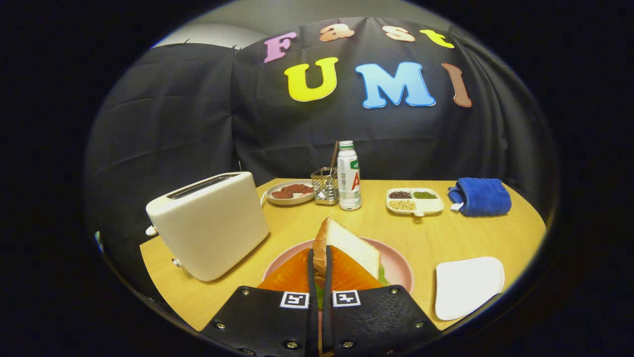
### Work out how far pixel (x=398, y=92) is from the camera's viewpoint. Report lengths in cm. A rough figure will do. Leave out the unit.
57

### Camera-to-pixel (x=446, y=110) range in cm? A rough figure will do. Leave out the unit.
51

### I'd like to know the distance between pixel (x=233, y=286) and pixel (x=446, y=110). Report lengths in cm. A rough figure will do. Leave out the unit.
99

